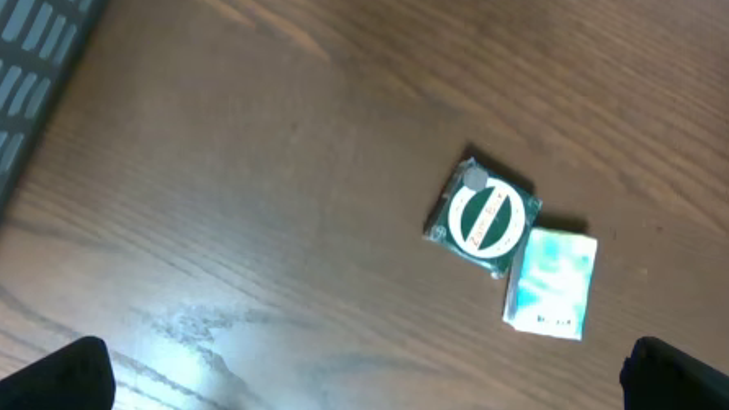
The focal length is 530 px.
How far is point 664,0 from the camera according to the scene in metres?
0.415

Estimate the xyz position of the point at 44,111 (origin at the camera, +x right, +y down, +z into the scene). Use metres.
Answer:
(-0.208, -0.061, 0.341)

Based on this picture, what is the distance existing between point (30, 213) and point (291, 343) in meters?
0.204

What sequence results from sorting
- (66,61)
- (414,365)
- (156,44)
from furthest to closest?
(414,365)
(156,44)
(66,61)

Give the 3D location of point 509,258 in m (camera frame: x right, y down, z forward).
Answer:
(0.103, 0.038, 0.382)

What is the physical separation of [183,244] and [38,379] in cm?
30.9

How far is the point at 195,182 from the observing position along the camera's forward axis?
14.86 inches

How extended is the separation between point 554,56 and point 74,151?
1.184ft

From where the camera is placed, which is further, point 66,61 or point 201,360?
point 201,360

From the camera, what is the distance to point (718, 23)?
421 millimetres

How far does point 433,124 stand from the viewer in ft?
1.301

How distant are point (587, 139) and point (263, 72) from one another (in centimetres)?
25.2

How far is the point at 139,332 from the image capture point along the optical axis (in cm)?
37.7

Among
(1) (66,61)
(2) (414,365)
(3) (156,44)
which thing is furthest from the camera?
(2) (414,365)

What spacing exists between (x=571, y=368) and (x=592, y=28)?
0.266 m

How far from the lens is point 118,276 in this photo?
1.226 ft

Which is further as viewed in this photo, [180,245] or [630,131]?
[630,131]

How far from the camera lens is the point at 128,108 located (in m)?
0.371

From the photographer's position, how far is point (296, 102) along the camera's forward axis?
38.4cm

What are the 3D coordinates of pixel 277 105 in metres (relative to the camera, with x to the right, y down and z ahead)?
(-0.063, -0.072, 0.382)

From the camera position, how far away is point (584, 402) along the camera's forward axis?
16.42 inches

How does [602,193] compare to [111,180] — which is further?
[602,193]

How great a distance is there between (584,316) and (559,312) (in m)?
0.019
